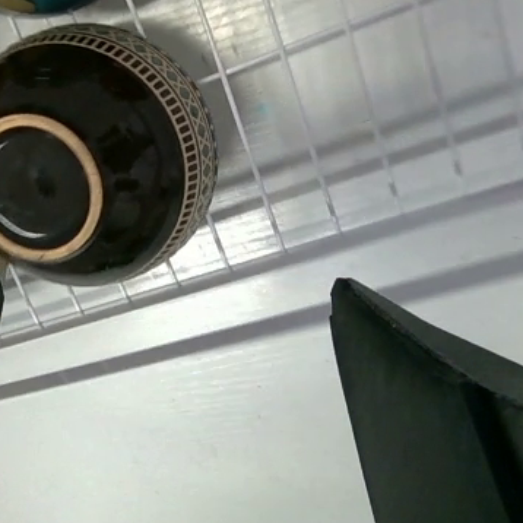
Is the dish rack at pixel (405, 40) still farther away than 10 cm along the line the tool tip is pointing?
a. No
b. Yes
b.
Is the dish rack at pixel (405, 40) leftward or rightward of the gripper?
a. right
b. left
a.
